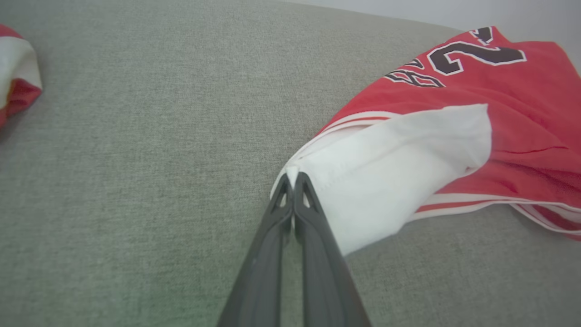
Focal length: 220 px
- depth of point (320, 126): 16.5 cm
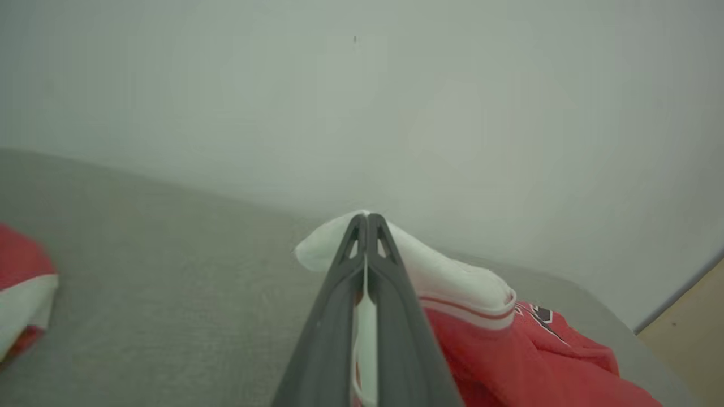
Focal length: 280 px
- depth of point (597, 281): 84.8 cm
